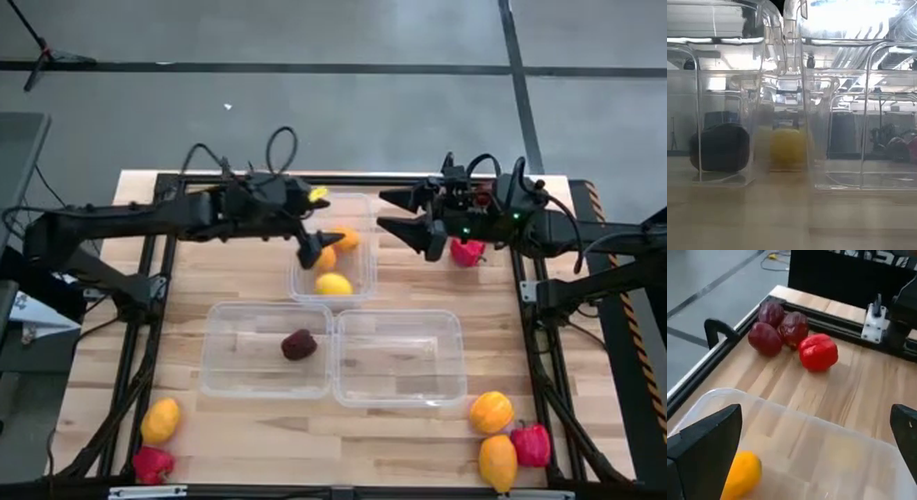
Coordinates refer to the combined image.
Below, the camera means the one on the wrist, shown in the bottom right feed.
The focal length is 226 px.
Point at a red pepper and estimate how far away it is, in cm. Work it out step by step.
Pixel: (817, 352)
Edges: (802, 365), (832, 340)
Size in pixels = √((832 - 802)² + (365 - 340)²) = 39 px
Real size ≈ 8.5 cm
Distance = focal length × real size / size in pixels = 226 × 8.5 / 39 = 49.3 cm
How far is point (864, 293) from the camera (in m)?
1.486
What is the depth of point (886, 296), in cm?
142.6
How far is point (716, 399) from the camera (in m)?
0.279
